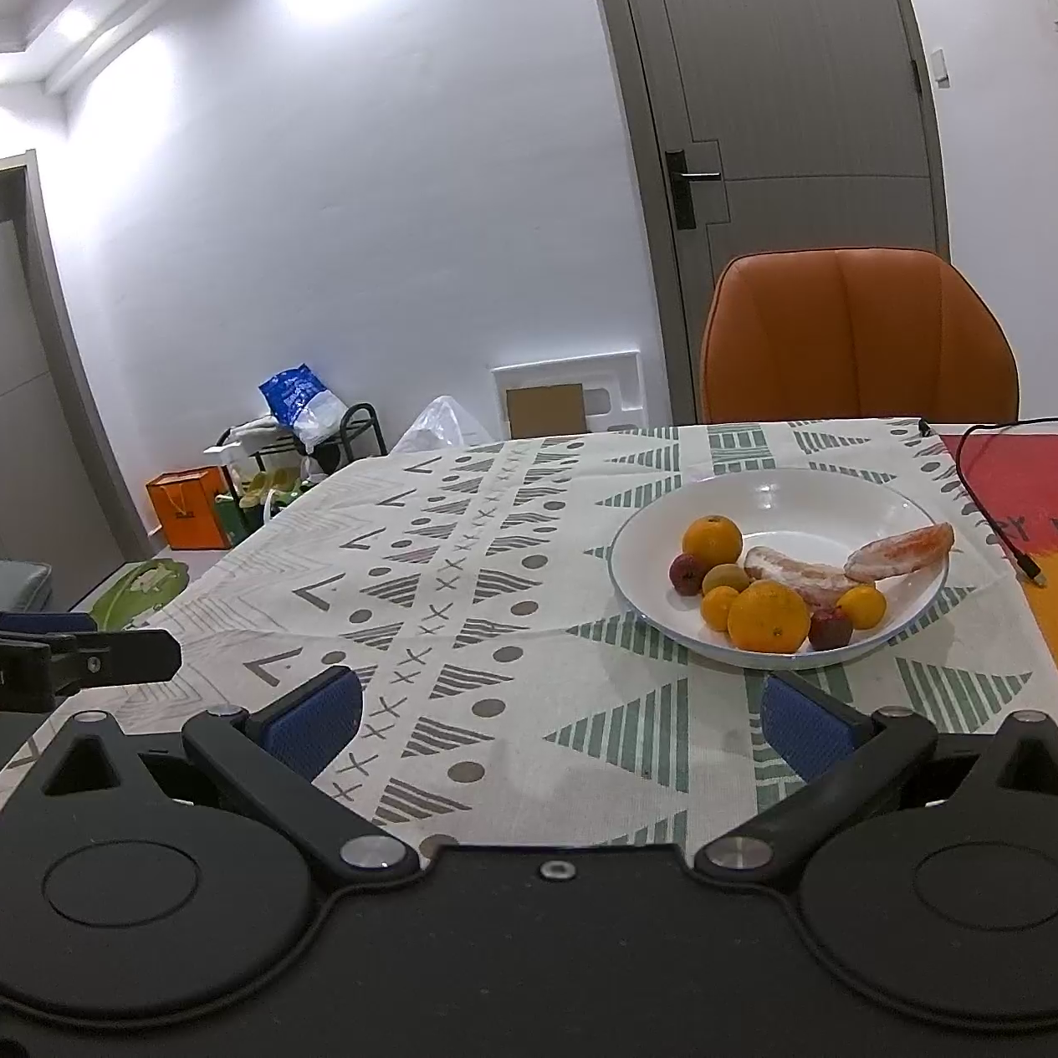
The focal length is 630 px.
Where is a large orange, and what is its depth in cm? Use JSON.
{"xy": [770, 618], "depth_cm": 30.1}
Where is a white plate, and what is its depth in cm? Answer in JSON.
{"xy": [812, 516], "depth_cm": 41.2}
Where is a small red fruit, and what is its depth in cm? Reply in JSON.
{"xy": [687, 572], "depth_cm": 37.6}
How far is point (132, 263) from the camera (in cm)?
198.7
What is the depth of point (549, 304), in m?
1.797
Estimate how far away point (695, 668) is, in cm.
33.1
